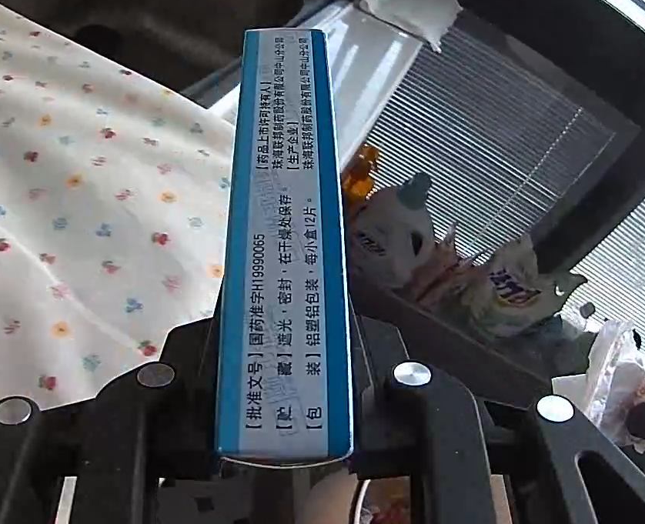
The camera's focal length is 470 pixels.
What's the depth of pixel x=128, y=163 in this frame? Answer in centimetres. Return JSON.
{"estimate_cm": 23.1}
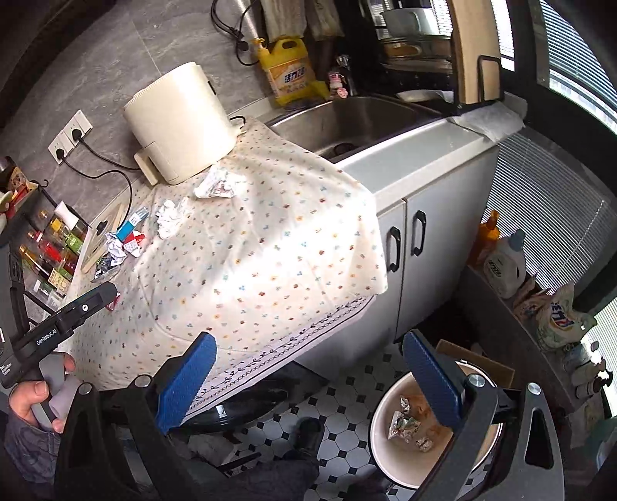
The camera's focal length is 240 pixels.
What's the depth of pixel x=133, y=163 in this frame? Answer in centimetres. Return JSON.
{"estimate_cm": 54.2}
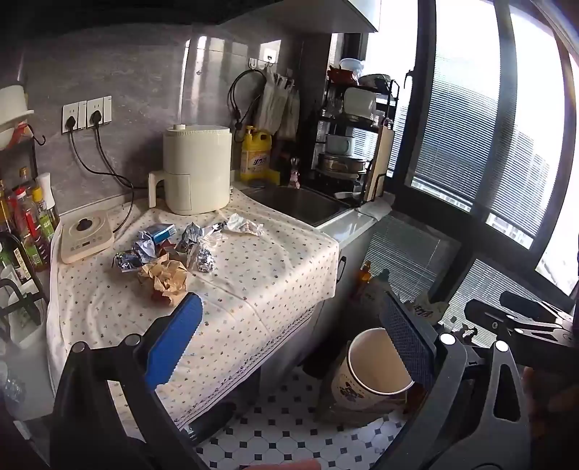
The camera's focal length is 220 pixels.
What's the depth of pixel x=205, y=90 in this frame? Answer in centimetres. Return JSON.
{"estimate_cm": 66.1}
